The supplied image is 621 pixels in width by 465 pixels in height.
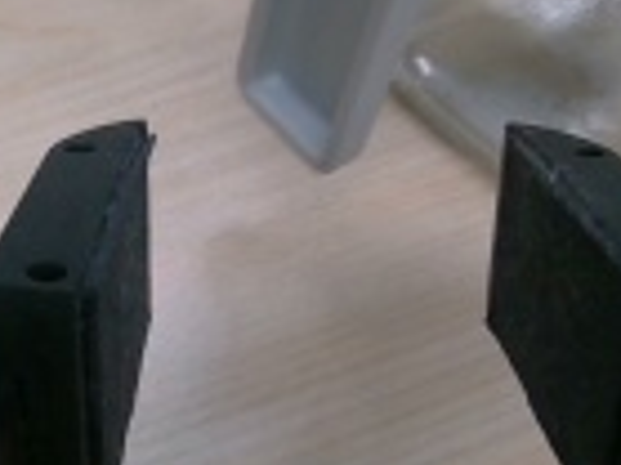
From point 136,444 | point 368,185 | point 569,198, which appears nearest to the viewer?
point 569,198

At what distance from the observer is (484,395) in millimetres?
151

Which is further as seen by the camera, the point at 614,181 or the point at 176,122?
the point at 176,122

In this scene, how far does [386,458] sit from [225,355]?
2.8cm

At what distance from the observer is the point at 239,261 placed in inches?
6.17

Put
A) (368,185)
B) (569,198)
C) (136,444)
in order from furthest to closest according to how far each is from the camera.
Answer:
1. (368,185)
2. (136,444)
3. (569,198)

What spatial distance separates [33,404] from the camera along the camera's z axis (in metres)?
0.08

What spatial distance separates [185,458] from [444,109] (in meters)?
0.08

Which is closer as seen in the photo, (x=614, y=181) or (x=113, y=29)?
(x=614, y=181)

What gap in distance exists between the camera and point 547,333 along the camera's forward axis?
100 mm

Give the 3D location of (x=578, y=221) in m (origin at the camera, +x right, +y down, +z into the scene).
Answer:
(0.025, -0.001, 0.092)

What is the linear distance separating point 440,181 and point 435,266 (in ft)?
0.06

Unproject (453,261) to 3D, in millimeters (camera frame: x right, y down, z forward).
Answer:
(24, 5, 164)

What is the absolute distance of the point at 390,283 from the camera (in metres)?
0.16

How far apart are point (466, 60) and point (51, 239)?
121 millimetres

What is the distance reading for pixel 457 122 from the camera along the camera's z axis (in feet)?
0.58

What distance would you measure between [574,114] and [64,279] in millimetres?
130

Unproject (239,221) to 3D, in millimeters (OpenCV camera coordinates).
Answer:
(-12, -2, 161)

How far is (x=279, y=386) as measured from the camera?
0.15m

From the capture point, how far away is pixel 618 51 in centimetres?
19.0

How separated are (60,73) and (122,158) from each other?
3.19 inches

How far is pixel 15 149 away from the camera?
0.532ft
